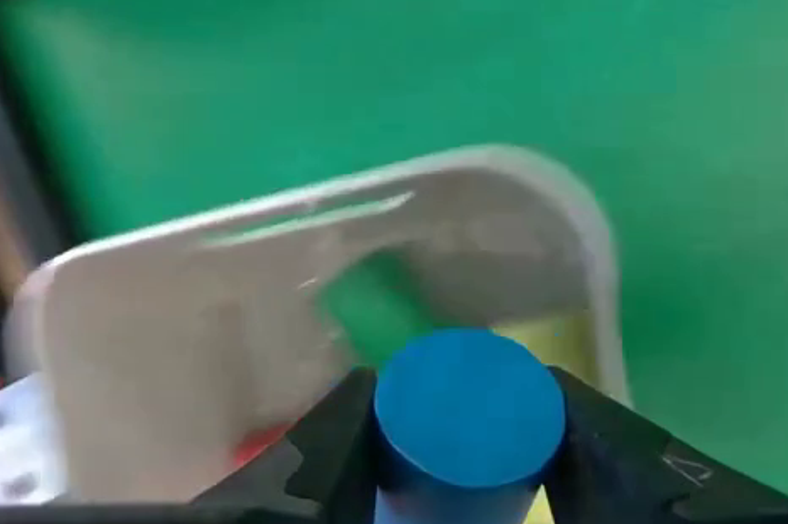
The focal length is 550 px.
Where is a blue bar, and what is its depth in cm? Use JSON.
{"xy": [467, 393], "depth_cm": 8.5}
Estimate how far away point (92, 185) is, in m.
0.224
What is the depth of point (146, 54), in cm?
20.8
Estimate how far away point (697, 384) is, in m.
0.167
